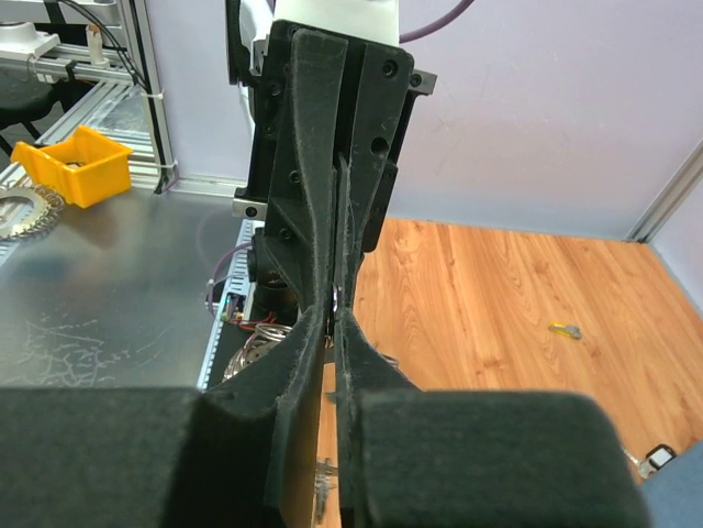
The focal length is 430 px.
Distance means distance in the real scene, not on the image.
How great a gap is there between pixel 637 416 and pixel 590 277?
28.2 centimetres

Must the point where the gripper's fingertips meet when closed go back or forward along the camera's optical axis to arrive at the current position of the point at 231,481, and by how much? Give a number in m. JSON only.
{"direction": "back", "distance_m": 0.104}

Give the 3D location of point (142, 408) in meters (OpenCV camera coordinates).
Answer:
(-0.016, 0.011, 0.033)

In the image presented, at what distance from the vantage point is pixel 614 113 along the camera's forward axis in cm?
76.5

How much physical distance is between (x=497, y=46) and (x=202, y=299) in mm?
620

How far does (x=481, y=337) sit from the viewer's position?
670 millimetres

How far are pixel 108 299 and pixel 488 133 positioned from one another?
0.703 meters

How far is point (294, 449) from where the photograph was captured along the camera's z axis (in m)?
0.069

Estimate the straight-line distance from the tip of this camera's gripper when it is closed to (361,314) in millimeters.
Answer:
530

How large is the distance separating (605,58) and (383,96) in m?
0.717

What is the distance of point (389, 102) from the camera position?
0.179 meters

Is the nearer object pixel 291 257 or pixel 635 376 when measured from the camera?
pixel 291 257

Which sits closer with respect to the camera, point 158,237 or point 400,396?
point 400,396

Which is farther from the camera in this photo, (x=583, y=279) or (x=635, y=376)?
(x=583, y=279)

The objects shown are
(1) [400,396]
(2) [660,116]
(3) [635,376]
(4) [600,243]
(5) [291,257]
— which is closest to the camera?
(1) [400,396]

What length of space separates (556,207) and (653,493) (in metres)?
0.563

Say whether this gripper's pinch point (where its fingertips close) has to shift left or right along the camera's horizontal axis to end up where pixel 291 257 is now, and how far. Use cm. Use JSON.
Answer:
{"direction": "left", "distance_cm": 2.0}

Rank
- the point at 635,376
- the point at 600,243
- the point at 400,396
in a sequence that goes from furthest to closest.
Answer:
the point at 600,243 > the point at 635,376 > the point at 400,396

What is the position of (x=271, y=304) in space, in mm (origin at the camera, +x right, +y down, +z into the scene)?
(-111, 62, 621)

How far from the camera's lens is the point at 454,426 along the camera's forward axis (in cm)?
3.2

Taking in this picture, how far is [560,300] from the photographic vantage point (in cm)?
75.2

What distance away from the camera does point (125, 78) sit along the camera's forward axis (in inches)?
43.38

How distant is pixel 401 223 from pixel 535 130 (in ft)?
0.990

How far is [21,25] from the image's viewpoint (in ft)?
3.531

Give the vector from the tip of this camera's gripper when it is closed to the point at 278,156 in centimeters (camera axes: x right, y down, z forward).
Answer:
(-2.6, -6.7, 4.7)

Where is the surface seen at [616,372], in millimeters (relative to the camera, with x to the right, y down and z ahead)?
(416, 171, 655)

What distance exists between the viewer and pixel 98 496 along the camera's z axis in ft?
0.094
